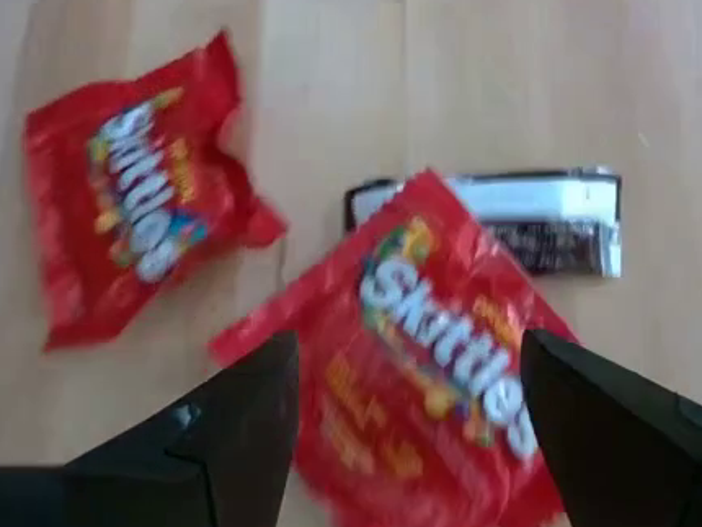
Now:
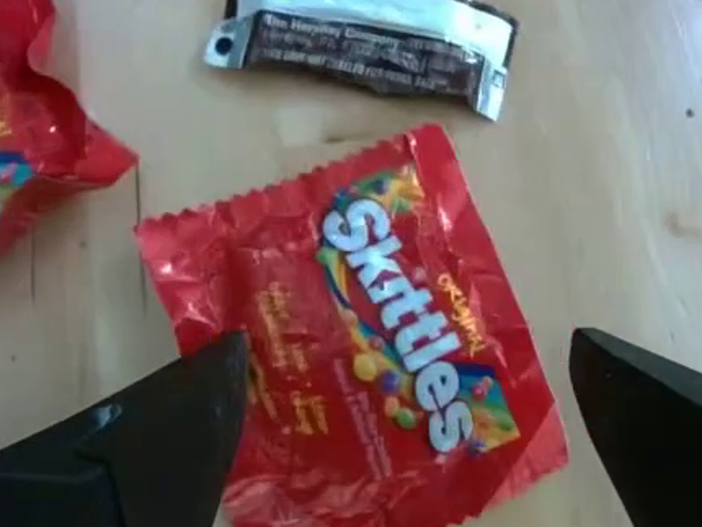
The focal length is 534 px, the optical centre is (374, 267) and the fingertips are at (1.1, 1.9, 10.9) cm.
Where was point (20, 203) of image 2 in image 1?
[193, 255]
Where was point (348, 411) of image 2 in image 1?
[432, 446]
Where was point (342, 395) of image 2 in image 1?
[423, 433]
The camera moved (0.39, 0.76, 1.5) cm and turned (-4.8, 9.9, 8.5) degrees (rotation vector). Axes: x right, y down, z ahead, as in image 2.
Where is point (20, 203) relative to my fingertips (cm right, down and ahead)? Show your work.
In image 1: (193, 255)
Lens distortion: small
Corrected for the turn = (193, 255) rotated by (4.8, -9.9, -8.5) degrees = (79, 244)
Parallax in x = 79 - 20 = 59 px
Pixels from centre = 79 - 374 = -295 px
Depth = (focal length × move right - pixels from centre × move ahead) / parallax = (534 × 0.39 - (-295) × 1.5) / 59 = (208.26 - (-442.5)) / 59 = 650.76 / 59 = 11.0 cm
Right of the camera = (x - centre x) × depth / focal length = (20 - 374) × 11.0 / 534 = -7.3 cm
Down from the camera = (y - centre y) × depth / focal length = (203 - 267) × 11.0 / 534 = -1.3 cm
From the fingertips = (right, down, depth) - fingertips = (-7.3, -1.3, 11.0) - (1.1, 1.9, 10.9) = (-8.4, -3.2, 0.1) cm
Would closing now pinch that exact spot? no
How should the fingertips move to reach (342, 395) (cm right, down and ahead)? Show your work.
In image 1: (423, 433)
Lens distortion: too large to triangulate
Estimated depth ≈ 11.0 cm
Right of the camera = (x - centre x) × depth / focal length = (342 - 374) × 11.0 / 534 = -0.7 cm
Down from the camera = (y - centre y) × depth / focal length = (395 - 267) × 11.0 / 534 = 2.6 cm
From the fingertips = (right, down, depth) - fingertips = (-0.7, 2.6, 11.0) - (1.1, 1.9, 10.9) = (-1.8, 0.7, 0.1) cm
Would closing now pinch that exact spot? yes
